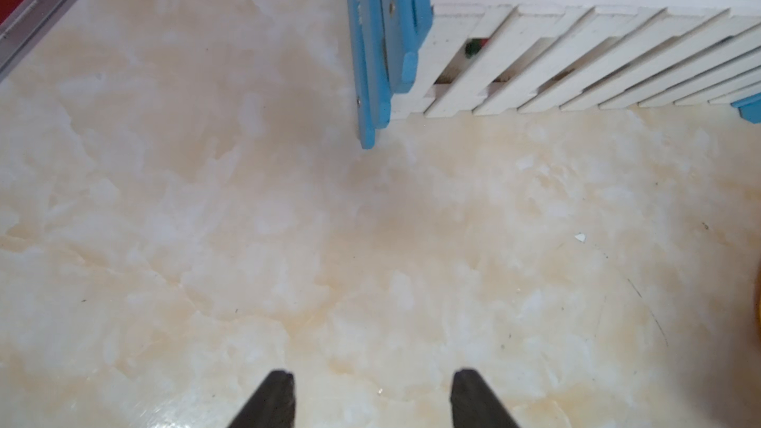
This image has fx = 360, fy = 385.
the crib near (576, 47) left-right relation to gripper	Right
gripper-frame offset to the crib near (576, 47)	90 mm to the right, 71 mm up, 101 mm forward
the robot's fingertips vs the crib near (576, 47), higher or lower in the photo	Lower
